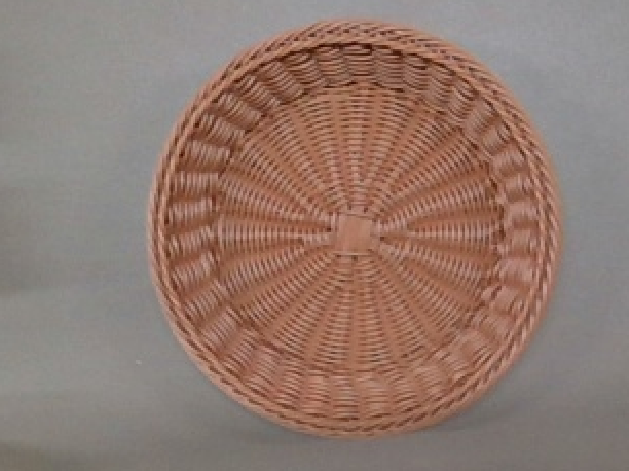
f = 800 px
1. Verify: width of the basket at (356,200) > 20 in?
No
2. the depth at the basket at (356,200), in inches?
About 23.9 in
